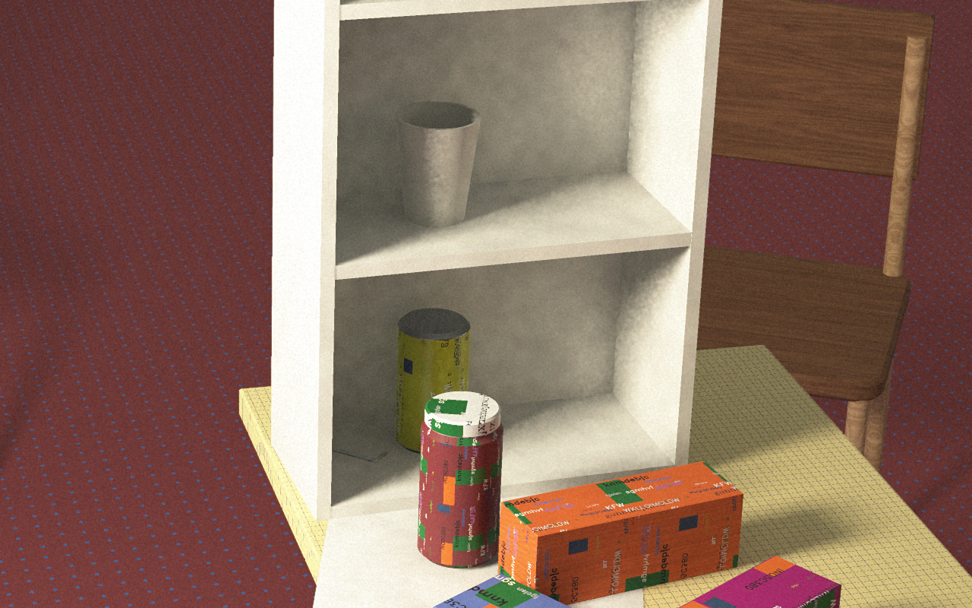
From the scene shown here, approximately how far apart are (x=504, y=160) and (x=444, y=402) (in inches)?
11.55

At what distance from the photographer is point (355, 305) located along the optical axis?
2.51m

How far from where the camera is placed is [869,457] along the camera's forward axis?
13.330 feet

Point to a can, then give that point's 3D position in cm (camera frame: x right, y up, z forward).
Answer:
(427, 366), at (-5.3, -5.7, 246.3)

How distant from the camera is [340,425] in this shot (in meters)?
2.55

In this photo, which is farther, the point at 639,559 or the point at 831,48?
the point at 831,48

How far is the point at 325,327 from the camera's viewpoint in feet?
7.64

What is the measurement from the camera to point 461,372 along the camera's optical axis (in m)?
2.48

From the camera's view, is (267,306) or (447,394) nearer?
(447,394)

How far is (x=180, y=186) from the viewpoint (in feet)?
17.83

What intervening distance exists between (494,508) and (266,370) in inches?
93.06

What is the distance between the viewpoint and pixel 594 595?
7.520 ft

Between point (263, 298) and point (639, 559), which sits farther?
point (263, 298)

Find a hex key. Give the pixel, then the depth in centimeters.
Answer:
[360,455], 248.8 centimeters

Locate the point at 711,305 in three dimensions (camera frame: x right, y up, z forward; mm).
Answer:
(317, -2, 3823)

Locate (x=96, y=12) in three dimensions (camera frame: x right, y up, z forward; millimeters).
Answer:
(-924, 691, 6459)

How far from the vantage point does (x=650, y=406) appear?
254.7cm

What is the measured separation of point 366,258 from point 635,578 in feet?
1.17

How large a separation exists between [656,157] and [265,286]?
257.9 centimetres
